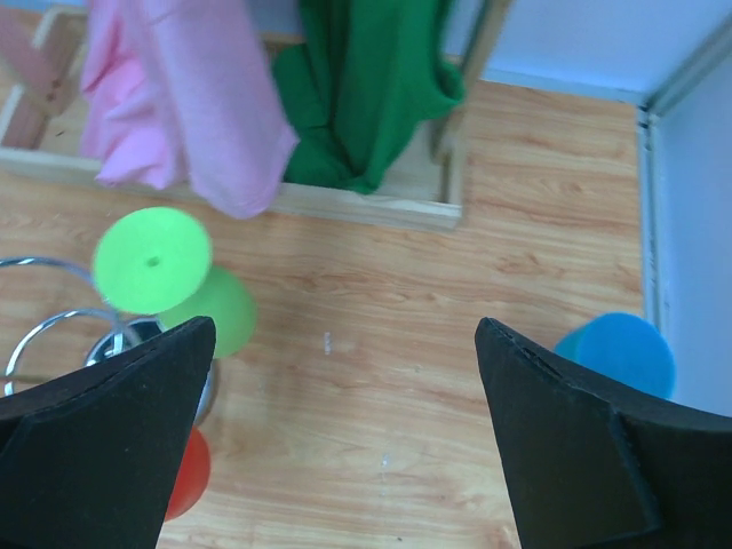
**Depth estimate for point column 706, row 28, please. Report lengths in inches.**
21.7 inches.

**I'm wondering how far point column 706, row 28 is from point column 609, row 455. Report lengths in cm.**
70.2 centimetres.

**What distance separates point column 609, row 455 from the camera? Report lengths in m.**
0.072 metres.

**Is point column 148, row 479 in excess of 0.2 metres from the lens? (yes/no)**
No.

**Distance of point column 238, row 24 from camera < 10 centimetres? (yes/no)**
No.

